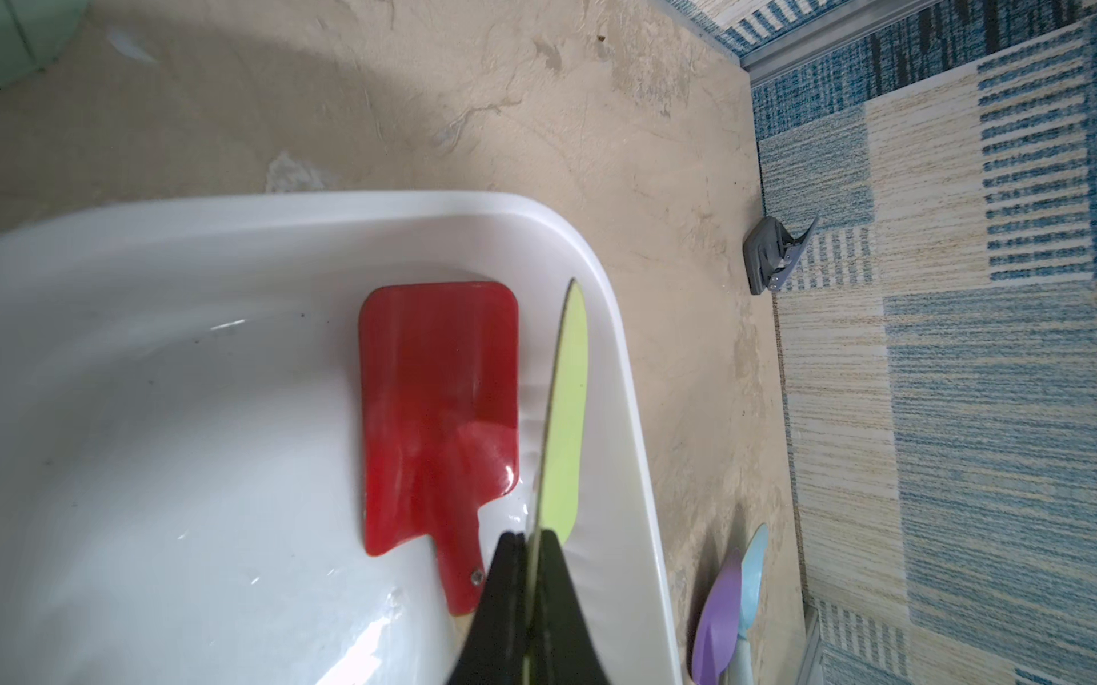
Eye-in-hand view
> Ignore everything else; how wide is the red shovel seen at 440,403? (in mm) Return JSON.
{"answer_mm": 61}
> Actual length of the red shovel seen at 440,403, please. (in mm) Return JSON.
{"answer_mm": 107}
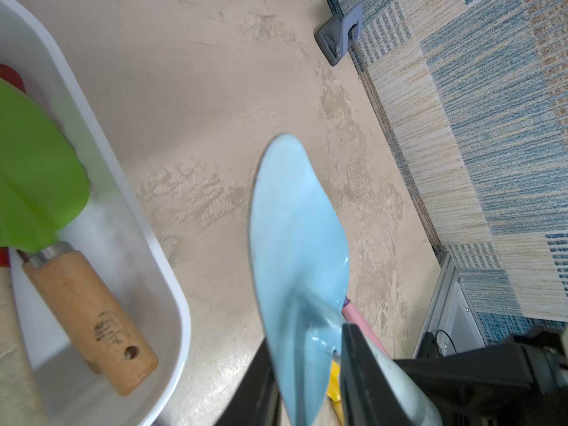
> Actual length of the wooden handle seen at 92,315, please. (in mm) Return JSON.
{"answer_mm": 89}
